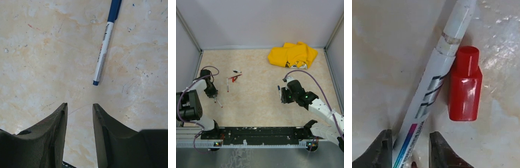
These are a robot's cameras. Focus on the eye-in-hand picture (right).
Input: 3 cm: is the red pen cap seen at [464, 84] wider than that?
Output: no
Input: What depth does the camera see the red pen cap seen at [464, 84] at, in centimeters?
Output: Depth: 12.3 cm.
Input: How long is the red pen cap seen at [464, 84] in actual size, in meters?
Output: Looks like 0.034 m.
